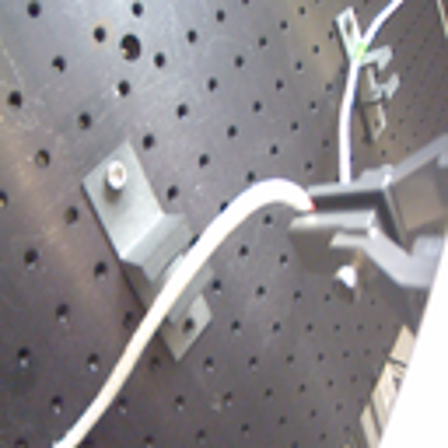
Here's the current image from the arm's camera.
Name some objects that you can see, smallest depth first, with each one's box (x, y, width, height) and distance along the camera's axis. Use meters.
- gray metal bracket: [84, 144, 130, 216], 0.169 m
- silver screw: [105, 161, 21, 31], 0.171 m
- gray metal bracket: [336, 7, 63, 137], 0.293 m

